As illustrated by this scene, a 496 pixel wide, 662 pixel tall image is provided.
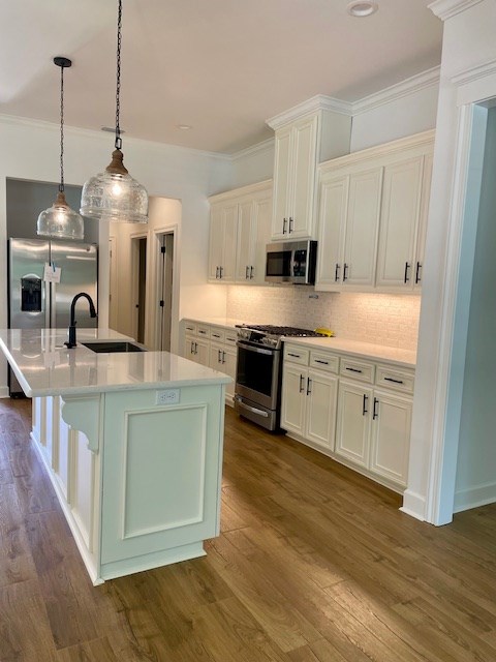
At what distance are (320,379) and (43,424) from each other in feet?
6.81

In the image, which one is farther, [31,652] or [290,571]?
[290,571]

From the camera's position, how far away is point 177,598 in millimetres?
2125

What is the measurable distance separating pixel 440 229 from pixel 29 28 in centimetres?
289

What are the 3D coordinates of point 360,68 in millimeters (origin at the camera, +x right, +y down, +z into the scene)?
(815, -1905, 3598)

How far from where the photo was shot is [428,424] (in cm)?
291

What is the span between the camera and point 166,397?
88.6 inches

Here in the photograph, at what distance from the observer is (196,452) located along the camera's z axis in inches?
93.5

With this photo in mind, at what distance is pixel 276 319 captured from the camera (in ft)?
18.0

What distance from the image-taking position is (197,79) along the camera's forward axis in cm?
386

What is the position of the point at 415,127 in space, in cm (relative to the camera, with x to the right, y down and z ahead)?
(129, -156, 379)

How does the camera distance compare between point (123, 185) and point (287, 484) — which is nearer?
point (123, 185)

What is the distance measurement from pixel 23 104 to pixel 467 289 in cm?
423

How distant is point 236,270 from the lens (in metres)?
5.64

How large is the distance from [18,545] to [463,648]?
6.78ft

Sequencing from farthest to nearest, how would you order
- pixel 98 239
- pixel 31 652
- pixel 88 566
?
pixel 98 239 → pixel 88 566 → pixel 31 652

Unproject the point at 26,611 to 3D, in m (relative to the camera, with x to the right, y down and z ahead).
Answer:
(-0.89, 1.13, 2.00)

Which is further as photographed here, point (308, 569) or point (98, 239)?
point (98, 239)

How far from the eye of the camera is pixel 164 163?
5.81 m

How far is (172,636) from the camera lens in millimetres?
1895

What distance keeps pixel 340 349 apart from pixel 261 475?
1.09 metres

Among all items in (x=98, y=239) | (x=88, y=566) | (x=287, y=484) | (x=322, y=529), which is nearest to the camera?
(x=88, y=566)

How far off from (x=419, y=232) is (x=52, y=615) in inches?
118
